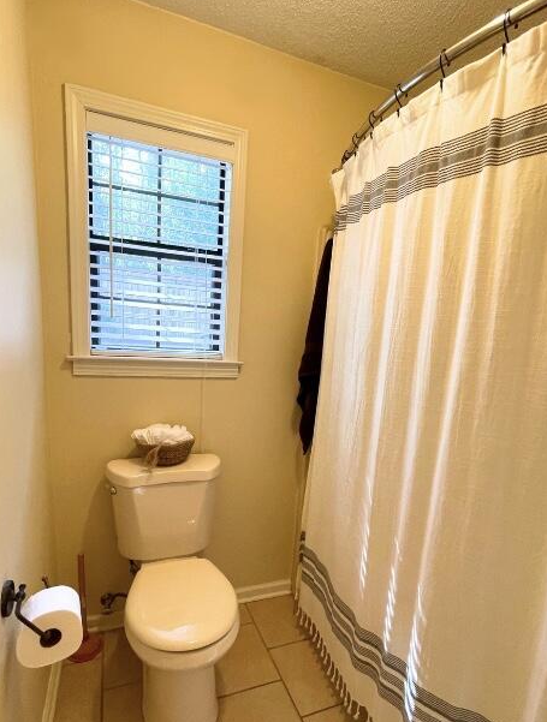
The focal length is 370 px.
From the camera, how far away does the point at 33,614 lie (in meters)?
0.74

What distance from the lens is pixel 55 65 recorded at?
1442 mm

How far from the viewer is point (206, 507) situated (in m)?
1.49

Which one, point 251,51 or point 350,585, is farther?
point 251,51

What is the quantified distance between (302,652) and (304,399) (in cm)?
114

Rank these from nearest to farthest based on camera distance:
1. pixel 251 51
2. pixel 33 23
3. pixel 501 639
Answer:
pixel 501 639 < pixel 33 23 < pixel 251 51

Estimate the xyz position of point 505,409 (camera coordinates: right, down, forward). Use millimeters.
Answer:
(529, 118, 848)

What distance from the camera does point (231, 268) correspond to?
1682 mm

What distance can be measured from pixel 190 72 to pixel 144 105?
0.23m

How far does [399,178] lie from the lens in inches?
49.4

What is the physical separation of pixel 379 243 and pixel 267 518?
137cm

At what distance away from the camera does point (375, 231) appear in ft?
4.39

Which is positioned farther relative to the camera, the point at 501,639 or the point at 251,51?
the point at 251,51

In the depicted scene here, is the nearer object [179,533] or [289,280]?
[179,533]

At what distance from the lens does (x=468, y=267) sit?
0.95 meters

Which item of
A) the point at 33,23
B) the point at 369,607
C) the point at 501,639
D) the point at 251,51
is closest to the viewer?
the point at 501,639

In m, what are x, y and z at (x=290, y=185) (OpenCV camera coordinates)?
(0.07, -0.75, 1.78)

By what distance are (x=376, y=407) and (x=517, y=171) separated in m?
0.68

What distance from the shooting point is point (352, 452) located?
52.8 inches

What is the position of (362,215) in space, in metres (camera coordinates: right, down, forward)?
(0.32, -0.50, 1.44)

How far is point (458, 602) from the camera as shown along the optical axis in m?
0.87

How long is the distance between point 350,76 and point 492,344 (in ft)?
5.10

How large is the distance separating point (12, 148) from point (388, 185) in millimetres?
1074
